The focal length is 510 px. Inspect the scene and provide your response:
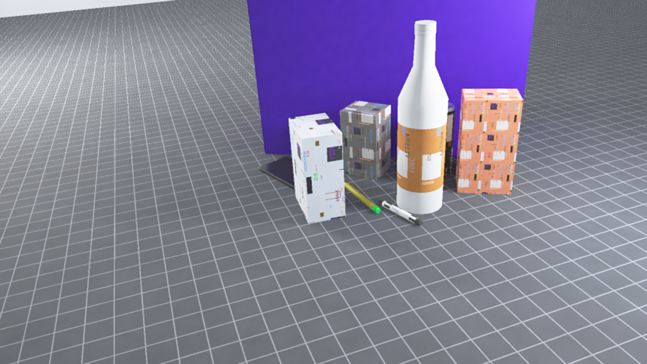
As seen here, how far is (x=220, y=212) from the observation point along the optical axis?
881 mm

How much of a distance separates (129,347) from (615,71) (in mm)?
1496

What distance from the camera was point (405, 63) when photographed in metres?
0.953

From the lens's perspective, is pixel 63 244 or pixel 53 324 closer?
pixel 53 324

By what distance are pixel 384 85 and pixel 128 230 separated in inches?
21.04

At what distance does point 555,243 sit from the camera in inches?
29.34

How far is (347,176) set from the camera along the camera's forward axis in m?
0.978

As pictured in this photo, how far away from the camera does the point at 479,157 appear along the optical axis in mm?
858

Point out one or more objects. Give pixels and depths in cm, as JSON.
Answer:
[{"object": "bottle", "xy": [422, 129], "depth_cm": 77.3}, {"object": "pen", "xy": [362, 198], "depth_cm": 88.1}, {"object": "box", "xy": [488, 140], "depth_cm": 84.2}]

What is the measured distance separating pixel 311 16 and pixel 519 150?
498 millimetres

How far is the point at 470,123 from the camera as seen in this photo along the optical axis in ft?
2.736

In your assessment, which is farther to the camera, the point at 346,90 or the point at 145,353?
the point at 346,90

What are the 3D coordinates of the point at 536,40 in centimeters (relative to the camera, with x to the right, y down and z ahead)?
(79.4, -52.7, 189.7)

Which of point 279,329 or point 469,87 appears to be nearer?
point 279,329

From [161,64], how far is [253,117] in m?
0.763

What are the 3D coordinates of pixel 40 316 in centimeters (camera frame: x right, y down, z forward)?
(-37.0, 17.6, 66.4)

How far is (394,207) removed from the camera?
845 mm

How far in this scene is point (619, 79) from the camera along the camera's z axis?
1427mm
